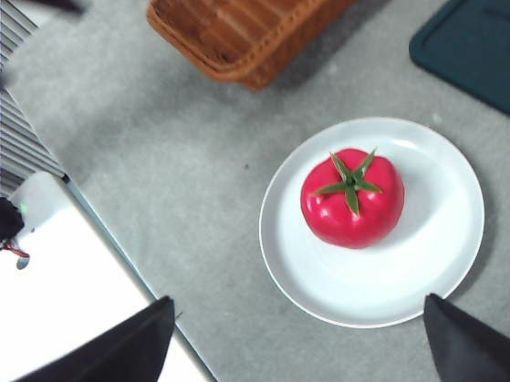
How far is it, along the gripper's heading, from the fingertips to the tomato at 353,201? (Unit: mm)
Still 176 millimetres.
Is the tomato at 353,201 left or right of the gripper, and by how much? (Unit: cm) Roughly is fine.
About 4 centimetres to the right.
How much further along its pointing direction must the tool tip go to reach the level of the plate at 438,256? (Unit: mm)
The plate at 438,256: 185 millimetres.
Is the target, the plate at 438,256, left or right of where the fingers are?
Right!
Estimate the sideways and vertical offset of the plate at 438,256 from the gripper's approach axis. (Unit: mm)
It's 109 millimetres to the right and 80 millimetres down.
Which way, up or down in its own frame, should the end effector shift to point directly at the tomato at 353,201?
The gripper should go down.
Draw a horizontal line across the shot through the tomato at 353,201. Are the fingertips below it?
Yes.
